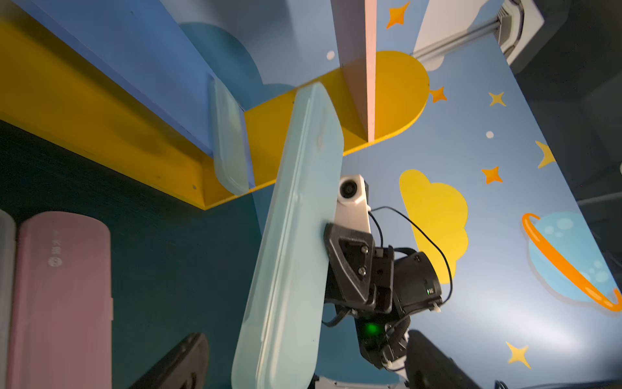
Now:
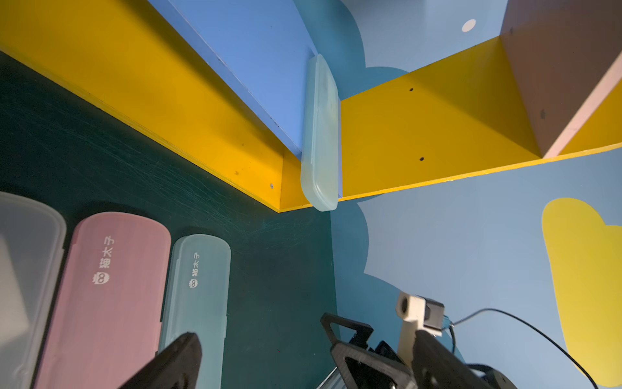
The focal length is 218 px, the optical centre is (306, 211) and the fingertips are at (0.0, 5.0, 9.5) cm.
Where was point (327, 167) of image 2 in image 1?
[235, 161]
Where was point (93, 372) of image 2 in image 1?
[58, 337]
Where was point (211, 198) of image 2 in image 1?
[137, 199]
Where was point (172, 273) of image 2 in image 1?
[114, 261]
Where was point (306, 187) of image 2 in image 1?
[221, 178]
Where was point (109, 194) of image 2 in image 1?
[45, 200]
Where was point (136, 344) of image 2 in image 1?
[92, 315]
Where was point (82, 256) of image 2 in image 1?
[34, 246]
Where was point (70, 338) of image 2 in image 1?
[33, 310]
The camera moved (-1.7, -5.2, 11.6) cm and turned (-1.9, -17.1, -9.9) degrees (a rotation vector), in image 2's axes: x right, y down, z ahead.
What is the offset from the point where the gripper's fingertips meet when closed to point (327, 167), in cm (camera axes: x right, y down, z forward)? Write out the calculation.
Match in image 1: (235, 161)
Lens distortion: small, but non-square pixels can throw off triangulation
Depth by eye ≈ 28.1 cm
Right of the camera ≈ 2.6 cm
Down from the camera ≈ -5.3 cm
Offset = (right, down, depth) - fingertips = (2.6, -5.3, 28.1) - (0.0, 5.0, 9.5) = (2.6, -10.3, 18.6) cm
Would the fingertips close on that exact spot? no
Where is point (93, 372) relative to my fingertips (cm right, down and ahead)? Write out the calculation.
Match in image 1: (58, 337)
Lens distortion: small
Without the rotation = (58, 337) rotated by (1.9, 17.1, 9.9) degrees = (162, 271)
Parallax in y = 271 - 372 = -101 px
Pixels from centre = 271 - 211 = 60 px
Depth = (focal length * move down - pixels from centre * move ahead) / parallax = (218 * (-5.2) - 60 * 11.6) / (-101) = (-1133.6 - 696) / (-101) = -1829.6 / (-101) = 18.1 cm
Right of the camera ≈ -17.9 cm
Down from the camera ≈ 12.5 cm
Offset = (right, down, depth) - fingertips = (-17.9, 12.5, 18.1) - (0.0, 5.0, 9.5) = (-17.9, 7.5, 8.6) cm
Would the fingertips close on that exact spot? no
